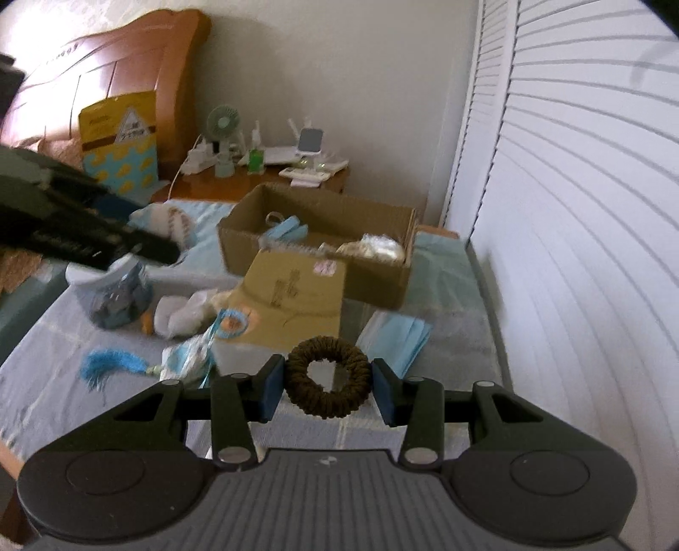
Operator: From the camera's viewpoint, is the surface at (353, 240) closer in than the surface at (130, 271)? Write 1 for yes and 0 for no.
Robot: 0
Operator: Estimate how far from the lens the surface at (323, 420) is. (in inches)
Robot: Close to 9.6 inches.
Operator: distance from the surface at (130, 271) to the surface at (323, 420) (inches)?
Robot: It's about 9.9 inches.
